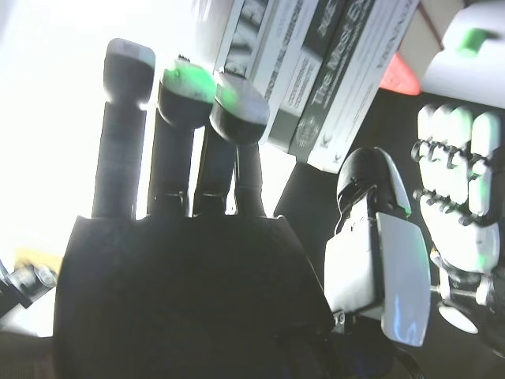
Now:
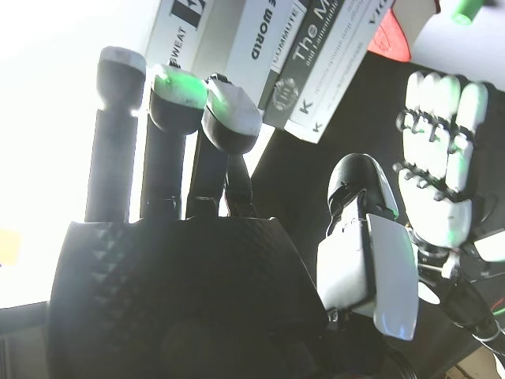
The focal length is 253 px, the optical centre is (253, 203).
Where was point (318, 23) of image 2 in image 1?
[331, 73]
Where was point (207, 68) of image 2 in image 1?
hidden
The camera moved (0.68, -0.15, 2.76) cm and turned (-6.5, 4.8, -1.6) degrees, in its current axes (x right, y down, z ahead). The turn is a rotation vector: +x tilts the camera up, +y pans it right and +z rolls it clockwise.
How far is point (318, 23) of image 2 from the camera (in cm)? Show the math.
Same point in image 1: (331, 73)
Lens distortion: too large to triangulate
Estimated depth: about 20.8 cm
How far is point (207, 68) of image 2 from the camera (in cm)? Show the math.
Same point in image 1: hidden, so can't triangulate
Estimated depth: about 17.6 cm
